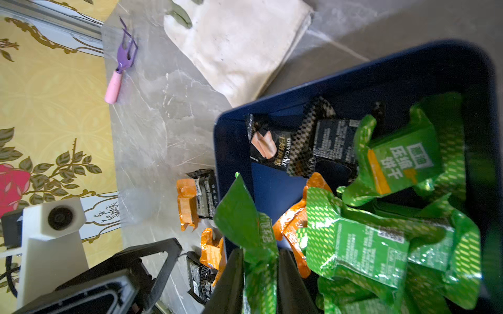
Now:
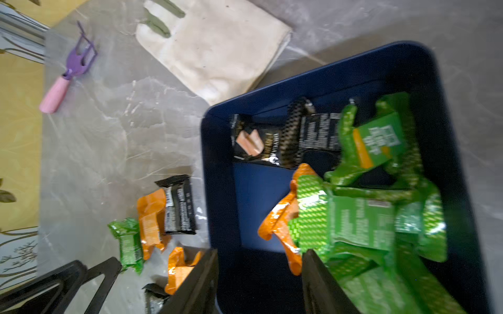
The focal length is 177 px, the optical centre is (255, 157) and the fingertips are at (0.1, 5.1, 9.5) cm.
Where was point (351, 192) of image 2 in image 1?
[363, 215]
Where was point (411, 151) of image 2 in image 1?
[453, 170]
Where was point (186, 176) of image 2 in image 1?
[211, 170]
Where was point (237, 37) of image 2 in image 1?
[254, 23]
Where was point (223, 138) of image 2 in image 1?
[239, 139]
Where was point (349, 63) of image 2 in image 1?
[371, 68]
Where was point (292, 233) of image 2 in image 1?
[300, 241]
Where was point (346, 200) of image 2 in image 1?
[354, 224]
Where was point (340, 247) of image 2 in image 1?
[342, 270]
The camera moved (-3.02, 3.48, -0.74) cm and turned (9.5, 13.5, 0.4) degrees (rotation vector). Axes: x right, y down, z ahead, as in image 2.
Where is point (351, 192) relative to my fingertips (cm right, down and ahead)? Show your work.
Match in image 1: (363, 215)
Lens distortion: small
With the camera's turn undone = (363, 215) rotated by (-9.5, -13.5, -0.4) degrees = (318, 241)
Parallax in y = 241 - 192 = 49 px
Pixels from centre = 241 - 157 = 84 px
Depth = (focal length * move down - pixels from centre * move ahead) / parallax = (177 * 3.48 - 84 * (-0.74)) / 49 = (615.96 - (-62.16)) / 49 = 678.12 / 49 = 13.8 cm
Right of the camera ~ 7.5 cm
Down from the camera ~ 2.5 cm
From the fingertips = (right, down, depth) - fingertips = (7.5, 2.5, 13.8) - (0.1, 5.1, 9.5) = (7.4, -2.6, 4.3) cm
Between the fingers? no
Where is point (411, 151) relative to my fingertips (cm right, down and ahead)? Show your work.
Match in image 1: (453, 170)
Lens distortion: small
With the camera's turn undone = (453, 170) rotated by (-9.5, -13.5, -0.4) degrees = (381, 194)
Parallax in y = 194 - 151 = 43 px
Pixels from centre = 194 - 157 = 37 px
Depth = (focal length * move down - pixels from centre * move ahead) / parallax = (177 * 3.48 - 37 * (-0.74)) / 43 = (615.96 - (-27.38)) / 43 = 643.34 / 43 = 15.0 cm
Right of the camera = (x - centre x) * depth / focal length = (411 - 255) * 15.0 / 177 = 13.2 cm
Down from the camera = (y - centre y) * depth / focal length = (151 - 157) * 15.0 / 177 = -0.5 cm
From the fingertips = (right, down, depth) - fingertips = (13.2, -0.5, 15.0) - (0.1, 5.1, 9.5) = (13.1, -5.6, 5.5) cm
Between the fingers? no
